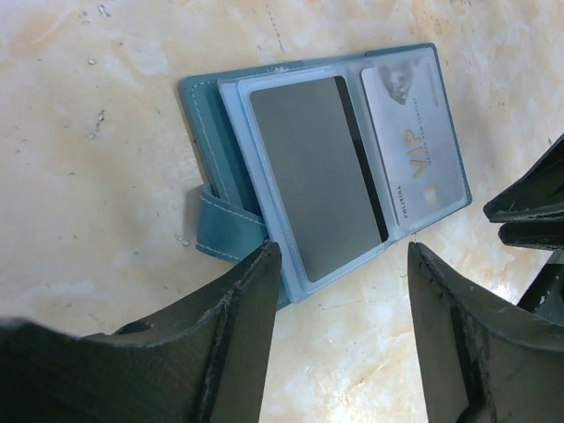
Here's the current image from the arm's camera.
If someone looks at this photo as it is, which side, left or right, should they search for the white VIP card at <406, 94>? Right.
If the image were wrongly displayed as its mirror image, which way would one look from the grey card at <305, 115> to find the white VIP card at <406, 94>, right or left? Left.
